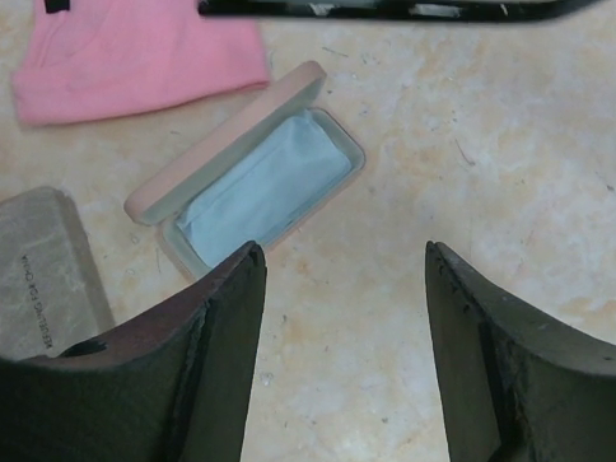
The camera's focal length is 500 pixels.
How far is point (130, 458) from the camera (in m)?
0.06
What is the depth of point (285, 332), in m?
0.37
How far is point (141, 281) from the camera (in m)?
0.37
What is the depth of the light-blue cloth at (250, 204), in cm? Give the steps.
Physical size ≈ 13.5 cm
Edges: (196, 251), (328, 138)
Apparent size = sqrt((328 - 196)^2 + (251 - 138)^2) = 174 px
Depth = focal length * physical size / apparent size = 500 * 13.5 / 174 = 38.8 cm
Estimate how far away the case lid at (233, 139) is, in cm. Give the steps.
Physical size ≈ 15.9 cm
Edges: (132, 219), (323, 69)
Apparent size = sqrt((323 - 132)^2 + (219 - 69)^2) = 243 px
Depth = focal length * physical size / apparent size = 500 * 15.9 / 243 = 32.7 cm
